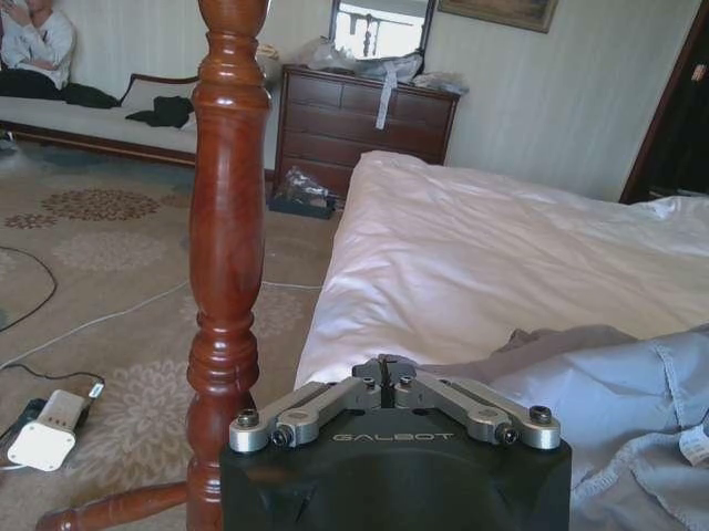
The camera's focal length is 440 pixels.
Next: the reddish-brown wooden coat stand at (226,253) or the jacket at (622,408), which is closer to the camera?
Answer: the jacket
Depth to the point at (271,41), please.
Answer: ~318 cm
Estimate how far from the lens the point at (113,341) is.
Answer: ~137 cm
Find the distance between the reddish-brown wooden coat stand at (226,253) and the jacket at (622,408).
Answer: ~45 cm
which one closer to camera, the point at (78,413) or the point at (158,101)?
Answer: the point at (78,413)
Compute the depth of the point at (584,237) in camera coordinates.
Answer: ~100 cm
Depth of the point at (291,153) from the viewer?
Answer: ~303 cm
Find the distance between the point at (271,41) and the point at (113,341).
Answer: ~264 cm
